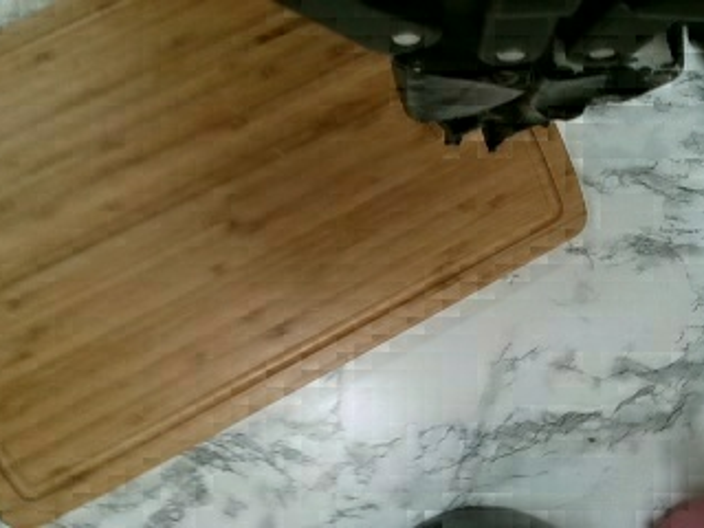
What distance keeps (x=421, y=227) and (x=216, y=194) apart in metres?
0.131

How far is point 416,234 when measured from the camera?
430 mm

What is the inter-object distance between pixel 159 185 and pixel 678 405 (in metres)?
0.361

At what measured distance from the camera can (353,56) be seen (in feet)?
1.462

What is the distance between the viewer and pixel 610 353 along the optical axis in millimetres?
443

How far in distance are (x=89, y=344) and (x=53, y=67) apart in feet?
0.585

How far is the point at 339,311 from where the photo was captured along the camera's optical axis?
1.382ft

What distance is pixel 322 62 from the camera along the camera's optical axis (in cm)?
44.4

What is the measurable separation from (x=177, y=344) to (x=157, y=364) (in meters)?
0.016

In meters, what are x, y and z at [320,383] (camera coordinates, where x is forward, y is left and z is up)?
(0.426, 0.020, -0.075)

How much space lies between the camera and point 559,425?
0.435 metres

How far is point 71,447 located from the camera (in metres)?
0.401

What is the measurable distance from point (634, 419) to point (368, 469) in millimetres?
175

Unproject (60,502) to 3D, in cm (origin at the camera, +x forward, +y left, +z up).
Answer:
(39.8, 16.9, -13.9)

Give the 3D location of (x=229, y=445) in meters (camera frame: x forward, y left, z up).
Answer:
(0.416, 0.074, -0.111)

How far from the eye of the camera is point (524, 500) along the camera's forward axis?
42.8 cm

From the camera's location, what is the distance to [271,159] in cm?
43.1

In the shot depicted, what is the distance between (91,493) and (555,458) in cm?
28.3
